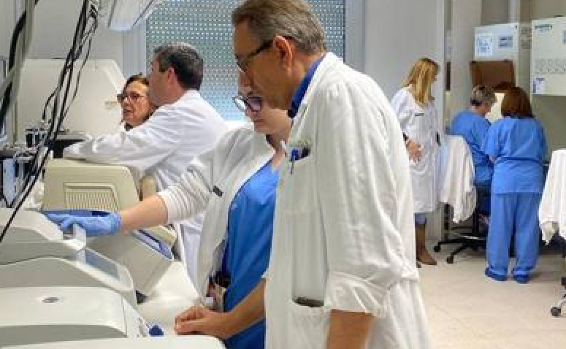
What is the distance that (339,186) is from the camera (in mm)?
1266

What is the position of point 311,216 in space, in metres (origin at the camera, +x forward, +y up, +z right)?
(1.32, -0.08, 0.05)

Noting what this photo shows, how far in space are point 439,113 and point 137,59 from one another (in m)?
2.63

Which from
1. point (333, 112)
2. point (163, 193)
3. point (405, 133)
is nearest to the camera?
point (333, 112)

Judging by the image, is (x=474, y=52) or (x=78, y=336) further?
(x=474, y=52)

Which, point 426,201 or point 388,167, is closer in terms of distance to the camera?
point 388,167

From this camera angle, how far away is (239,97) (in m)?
1.66

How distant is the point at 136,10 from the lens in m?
2.55

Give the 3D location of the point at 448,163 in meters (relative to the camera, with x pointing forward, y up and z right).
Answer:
(5.64, 0.09, 1.31)

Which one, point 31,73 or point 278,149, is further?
point 31,73

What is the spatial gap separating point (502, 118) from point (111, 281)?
430 cm

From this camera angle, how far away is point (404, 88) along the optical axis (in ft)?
18.2

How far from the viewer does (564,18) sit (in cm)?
510

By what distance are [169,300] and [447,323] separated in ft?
8.39

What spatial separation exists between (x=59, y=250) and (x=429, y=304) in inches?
140

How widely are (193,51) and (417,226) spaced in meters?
3.45

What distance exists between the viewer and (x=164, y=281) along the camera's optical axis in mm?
2266

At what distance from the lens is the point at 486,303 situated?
4595mm

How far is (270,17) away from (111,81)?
316 cm

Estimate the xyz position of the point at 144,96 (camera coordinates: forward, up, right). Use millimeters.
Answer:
(3485, 381, -671)

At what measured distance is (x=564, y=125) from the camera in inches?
231

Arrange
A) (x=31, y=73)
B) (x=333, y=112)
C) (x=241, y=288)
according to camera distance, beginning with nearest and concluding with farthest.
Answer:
(x=333, y=112)
(x=241, y=288)
(x=31, y=73)

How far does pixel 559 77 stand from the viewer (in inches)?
206
